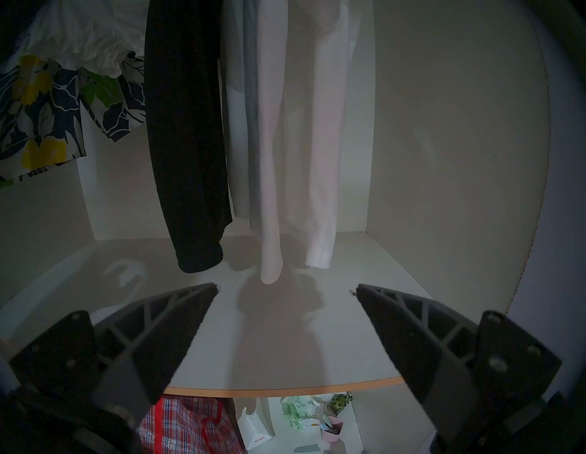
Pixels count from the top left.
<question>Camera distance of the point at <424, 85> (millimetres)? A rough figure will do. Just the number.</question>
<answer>411</answer>
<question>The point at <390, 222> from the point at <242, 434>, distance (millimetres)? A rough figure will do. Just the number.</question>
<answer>914</answer>
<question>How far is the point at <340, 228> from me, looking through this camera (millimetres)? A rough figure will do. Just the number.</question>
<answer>778</answer>
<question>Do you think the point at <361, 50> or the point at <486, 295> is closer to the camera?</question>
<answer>point at <486, 295></answer>
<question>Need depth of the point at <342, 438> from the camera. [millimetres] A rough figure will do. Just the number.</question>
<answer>801</answer>
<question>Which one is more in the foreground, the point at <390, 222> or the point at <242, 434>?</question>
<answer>point at <390, 222></answer>
